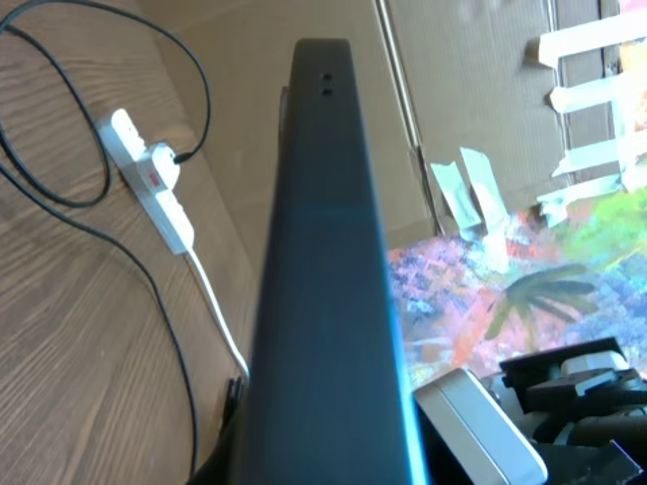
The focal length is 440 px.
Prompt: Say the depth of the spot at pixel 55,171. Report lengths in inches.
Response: 15.5

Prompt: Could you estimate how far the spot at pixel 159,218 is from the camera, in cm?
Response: 57.0

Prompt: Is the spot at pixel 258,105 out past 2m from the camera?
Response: No.

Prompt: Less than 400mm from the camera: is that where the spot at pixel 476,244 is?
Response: No.

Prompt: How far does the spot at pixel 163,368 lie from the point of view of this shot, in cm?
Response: 48.0

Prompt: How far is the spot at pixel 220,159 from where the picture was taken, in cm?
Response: 92.9

